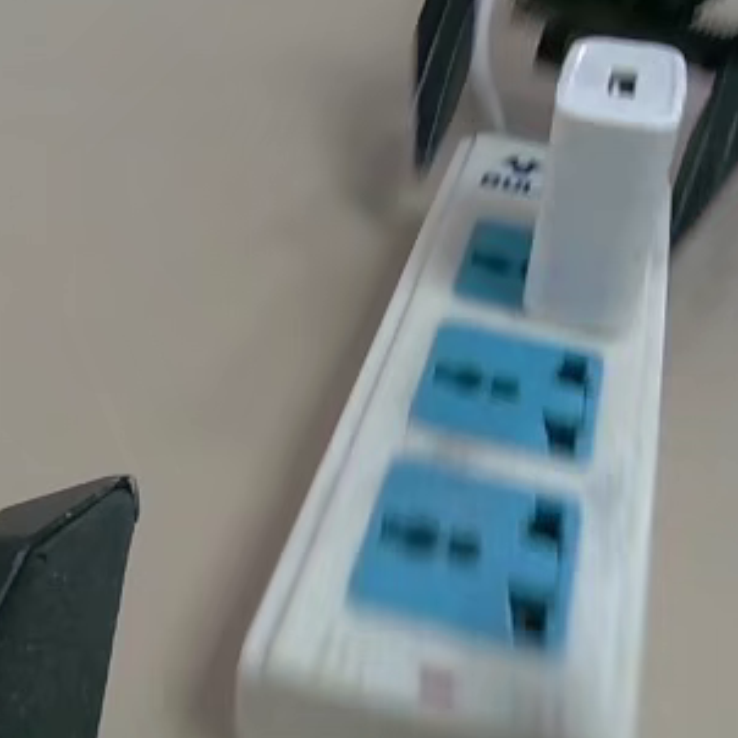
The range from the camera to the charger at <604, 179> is 18 cm.
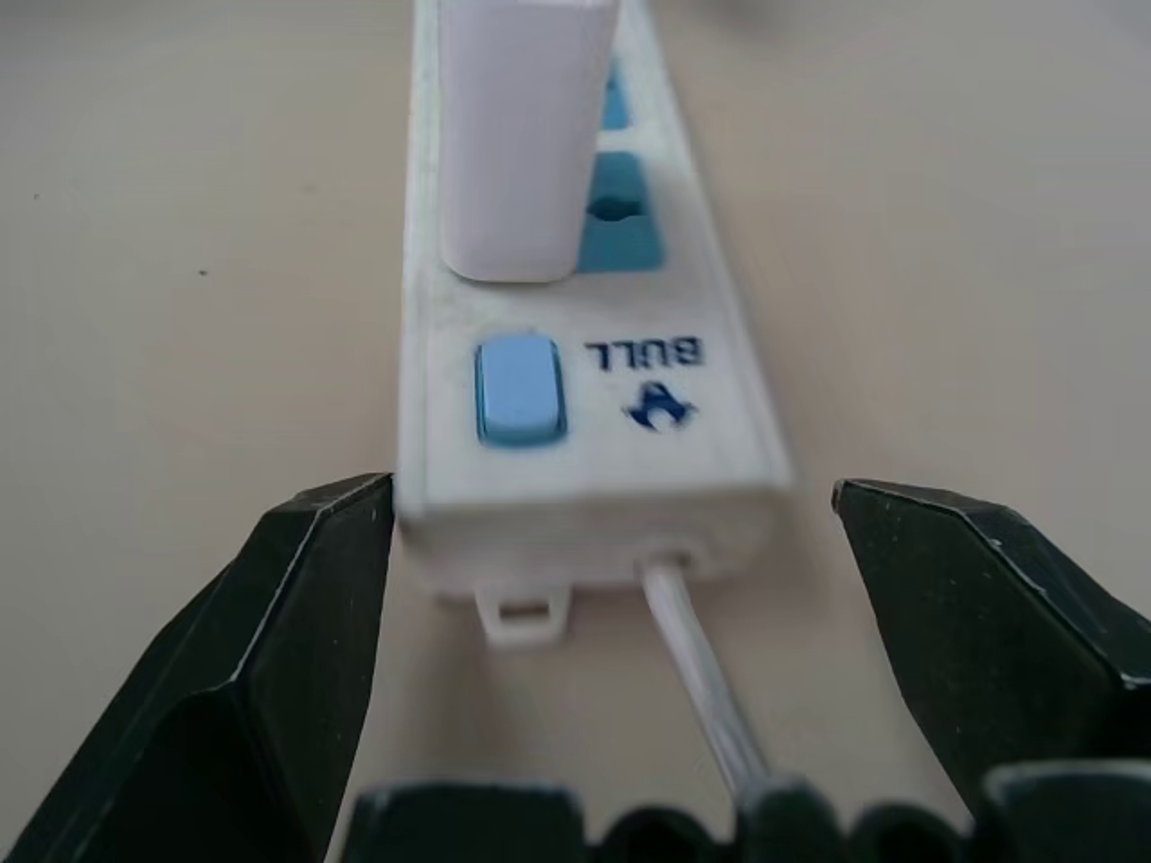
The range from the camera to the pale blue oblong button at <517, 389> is 10 cm.
